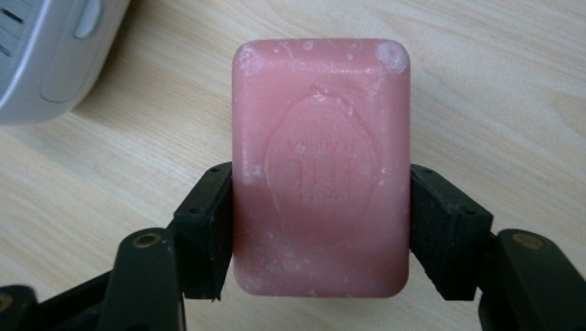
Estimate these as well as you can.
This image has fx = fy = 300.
The distance between the lens and the dish near (47, 55) is twelve centimetres.
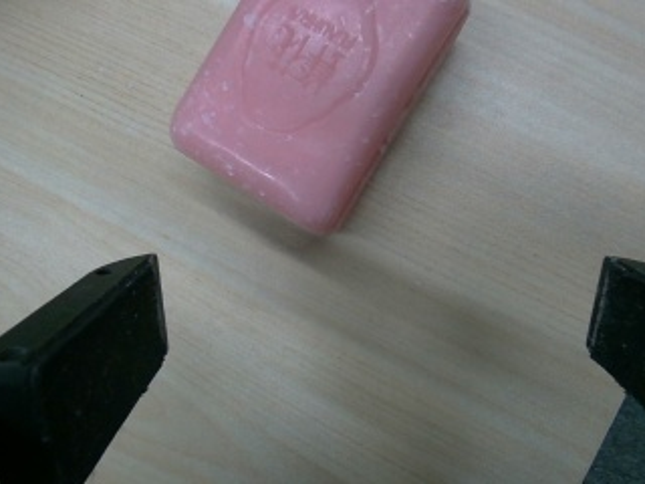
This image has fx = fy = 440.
The distance between the lens and the soap near (319, 99) is eleven centimetres.
